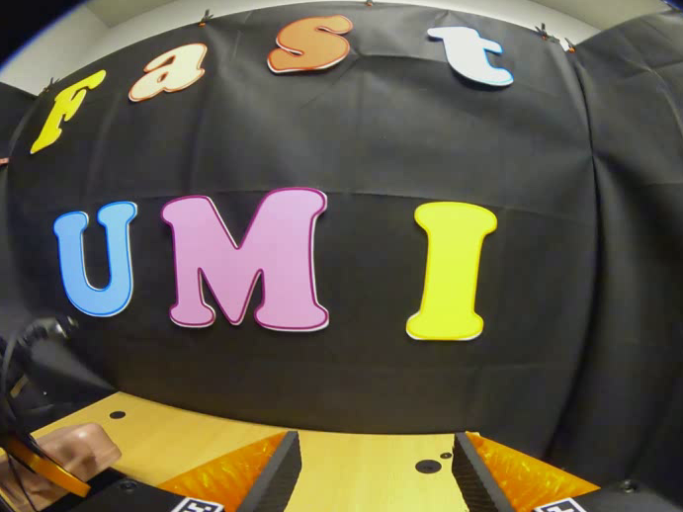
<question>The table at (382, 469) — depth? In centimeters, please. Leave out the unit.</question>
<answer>49</answer>
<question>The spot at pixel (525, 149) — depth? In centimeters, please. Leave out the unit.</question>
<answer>55</answer>
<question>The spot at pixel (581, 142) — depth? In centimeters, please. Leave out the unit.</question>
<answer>54</answer>
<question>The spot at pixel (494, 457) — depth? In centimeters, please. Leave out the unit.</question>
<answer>9</answer>
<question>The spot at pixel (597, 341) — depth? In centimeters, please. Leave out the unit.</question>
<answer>51</answer>
